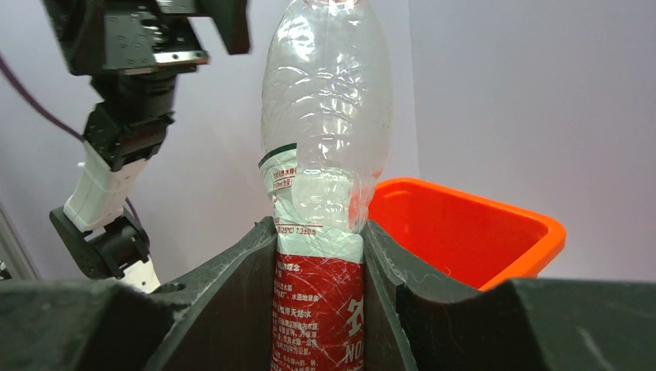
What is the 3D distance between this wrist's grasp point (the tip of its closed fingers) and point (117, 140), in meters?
0.32

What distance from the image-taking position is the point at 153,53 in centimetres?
27.1

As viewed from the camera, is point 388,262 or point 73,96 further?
point 73,96

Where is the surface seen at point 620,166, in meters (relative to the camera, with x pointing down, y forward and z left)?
(-0.033, 0.588, -0.524)

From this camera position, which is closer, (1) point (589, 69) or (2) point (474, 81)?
(1) point (589, 69)

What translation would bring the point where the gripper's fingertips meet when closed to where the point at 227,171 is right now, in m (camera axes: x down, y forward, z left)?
(-0.053, 0.679, 0.238)

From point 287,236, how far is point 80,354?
7.7 centimetres

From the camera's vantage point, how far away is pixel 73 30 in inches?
8.81

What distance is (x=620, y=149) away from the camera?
580 millimetres

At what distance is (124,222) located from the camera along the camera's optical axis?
1.763 feet

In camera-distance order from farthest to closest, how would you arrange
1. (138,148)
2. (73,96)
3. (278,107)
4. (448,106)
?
(448,106)
(73,96)
(138,148)
(278,107)

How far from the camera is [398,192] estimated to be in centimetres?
61.1

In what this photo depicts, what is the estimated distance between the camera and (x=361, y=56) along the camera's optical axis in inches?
4.79

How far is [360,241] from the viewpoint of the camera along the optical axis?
108 millimetres

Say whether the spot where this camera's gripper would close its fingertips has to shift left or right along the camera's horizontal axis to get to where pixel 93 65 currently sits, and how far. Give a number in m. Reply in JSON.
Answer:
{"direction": "left", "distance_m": 0.162}

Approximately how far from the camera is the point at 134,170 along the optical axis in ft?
1.42

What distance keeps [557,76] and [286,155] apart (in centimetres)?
72.3

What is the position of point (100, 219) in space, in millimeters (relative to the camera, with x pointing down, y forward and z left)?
(50, 491, 333)

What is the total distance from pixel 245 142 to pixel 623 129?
75.4 centimetres

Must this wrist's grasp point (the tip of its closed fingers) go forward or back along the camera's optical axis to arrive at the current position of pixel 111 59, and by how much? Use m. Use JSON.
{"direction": "forward", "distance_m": 0.099}

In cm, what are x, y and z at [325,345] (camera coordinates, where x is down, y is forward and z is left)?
(4.5, 9.4, 0.0)

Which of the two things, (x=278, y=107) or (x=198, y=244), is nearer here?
(x=278, y=107)

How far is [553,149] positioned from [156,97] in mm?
729

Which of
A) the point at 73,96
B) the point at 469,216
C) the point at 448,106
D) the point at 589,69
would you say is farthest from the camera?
the point at 448,106

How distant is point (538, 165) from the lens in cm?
72.5

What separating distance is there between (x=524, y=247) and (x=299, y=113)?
44.6 centimetres

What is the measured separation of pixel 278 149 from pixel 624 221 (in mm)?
752
